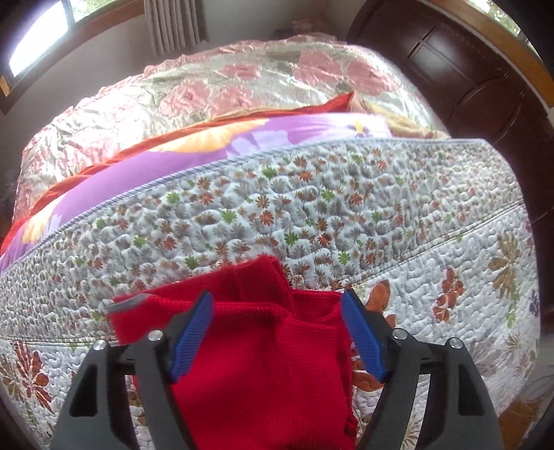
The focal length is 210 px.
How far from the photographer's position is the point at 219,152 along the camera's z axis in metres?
0.20

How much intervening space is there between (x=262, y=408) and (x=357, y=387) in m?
0.11

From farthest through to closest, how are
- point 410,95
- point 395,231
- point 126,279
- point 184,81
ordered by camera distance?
1. point 184,81
2. point 410,95
3. point 395,231
4. point 126,279

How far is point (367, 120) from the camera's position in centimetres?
24.6

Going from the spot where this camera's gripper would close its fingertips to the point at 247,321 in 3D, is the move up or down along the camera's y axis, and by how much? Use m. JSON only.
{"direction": "down", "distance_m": 0.041}

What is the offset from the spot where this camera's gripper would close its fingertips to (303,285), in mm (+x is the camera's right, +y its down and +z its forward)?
(25, 13, 69)

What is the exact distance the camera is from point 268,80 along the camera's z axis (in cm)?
59.2

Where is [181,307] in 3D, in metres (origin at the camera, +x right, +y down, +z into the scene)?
(-0.083, 0.063, 0.164)

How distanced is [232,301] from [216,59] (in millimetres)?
921

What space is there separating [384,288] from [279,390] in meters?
0.16

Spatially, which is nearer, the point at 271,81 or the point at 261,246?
the point at 261,246

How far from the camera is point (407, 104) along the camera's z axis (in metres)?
0.49

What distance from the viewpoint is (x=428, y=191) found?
232 mm

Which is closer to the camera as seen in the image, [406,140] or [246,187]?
[246,187]

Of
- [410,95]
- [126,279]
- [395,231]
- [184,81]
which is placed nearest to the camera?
[126,279]

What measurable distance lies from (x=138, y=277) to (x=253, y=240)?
120mm

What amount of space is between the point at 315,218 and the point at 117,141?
0.69m

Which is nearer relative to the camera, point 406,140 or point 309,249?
point 309,249

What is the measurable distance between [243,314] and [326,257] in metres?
0.09

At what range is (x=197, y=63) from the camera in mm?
611

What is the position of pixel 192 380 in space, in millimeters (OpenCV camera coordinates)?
(-76, 130, 148)

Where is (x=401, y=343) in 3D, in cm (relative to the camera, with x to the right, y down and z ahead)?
(4.7, 4.1, 6.3)

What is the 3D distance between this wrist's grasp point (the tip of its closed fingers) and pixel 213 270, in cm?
7.7

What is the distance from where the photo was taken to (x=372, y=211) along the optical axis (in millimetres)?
209

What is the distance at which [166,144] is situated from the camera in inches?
8.34

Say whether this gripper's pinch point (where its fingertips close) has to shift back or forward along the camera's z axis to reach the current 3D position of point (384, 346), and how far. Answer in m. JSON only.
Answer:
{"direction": "back", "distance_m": 0.065}

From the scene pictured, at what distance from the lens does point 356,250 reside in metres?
0.21
